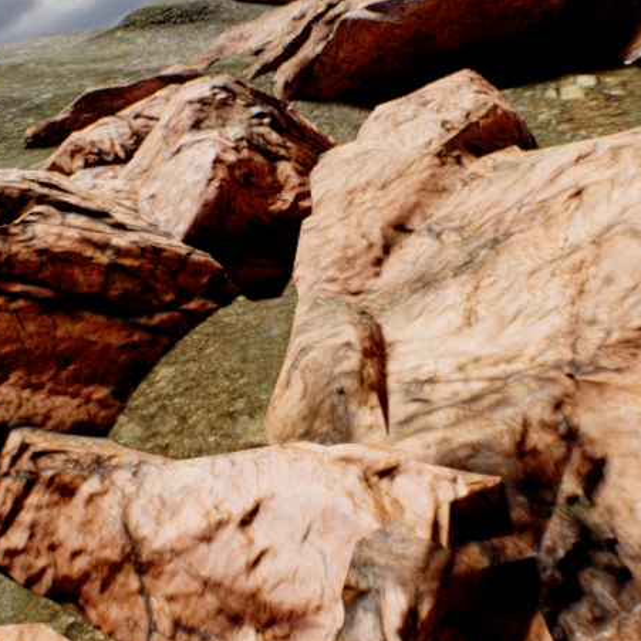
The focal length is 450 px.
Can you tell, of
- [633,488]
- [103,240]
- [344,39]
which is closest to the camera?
[633,488]

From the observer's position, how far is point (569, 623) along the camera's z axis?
9657 millimetres

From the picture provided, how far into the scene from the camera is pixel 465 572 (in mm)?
9503

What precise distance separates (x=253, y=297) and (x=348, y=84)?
2657cm

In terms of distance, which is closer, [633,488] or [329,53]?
[633,488]

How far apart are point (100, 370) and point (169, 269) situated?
5046 millimetres

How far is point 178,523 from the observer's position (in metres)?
12.0

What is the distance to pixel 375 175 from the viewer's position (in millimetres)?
22266

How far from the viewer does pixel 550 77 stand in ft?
112

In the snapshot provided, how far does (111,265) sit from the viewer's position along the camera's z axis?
17.6 meters

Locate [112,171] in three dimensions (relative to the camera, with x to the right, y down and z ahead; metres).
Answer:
(-13.67, -9.87, 28.72)

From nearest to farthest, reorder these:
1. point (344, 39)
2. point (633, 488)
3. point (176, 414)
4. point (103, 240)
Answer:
point (633, 488) → point (176, 414) → point (103, 240) → point (344, 39)

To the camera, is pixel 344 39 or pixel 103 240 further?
pixel 344 39

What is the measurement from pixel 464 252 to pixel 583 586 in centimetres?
1079

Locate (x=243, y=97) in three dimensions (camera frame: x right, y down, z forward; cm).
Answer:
(-480, -1394, 2727)

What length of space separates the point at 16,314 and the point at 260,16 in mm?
64195

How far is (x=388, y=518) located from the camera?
10231mm

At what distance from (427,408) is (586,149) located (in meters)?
10.5

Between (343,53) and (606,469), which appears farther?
(343,53)

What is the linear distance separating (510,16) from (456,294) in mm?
35917

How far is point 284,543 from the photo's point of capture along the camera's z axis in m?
10.7

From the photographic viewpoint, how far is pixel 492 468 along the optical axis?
1079cm

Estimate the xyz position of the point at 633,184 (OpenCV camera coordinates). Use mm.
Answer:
(9097, -4029, 13486)
